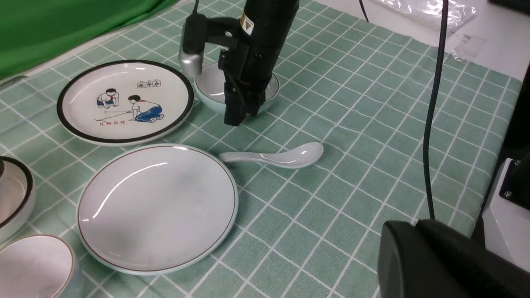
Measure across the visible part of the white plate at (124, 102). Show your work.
Physical size ≈ 18.5 cm
Opposite edges: (57, 105), (192, 100)
Size in the image = √((192 − 57)² + (105 − 100)²) = 135 px
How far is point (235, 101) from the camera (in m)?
0.495
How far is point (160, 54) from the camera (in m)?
0.667
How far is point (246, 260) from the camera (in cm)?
41.5
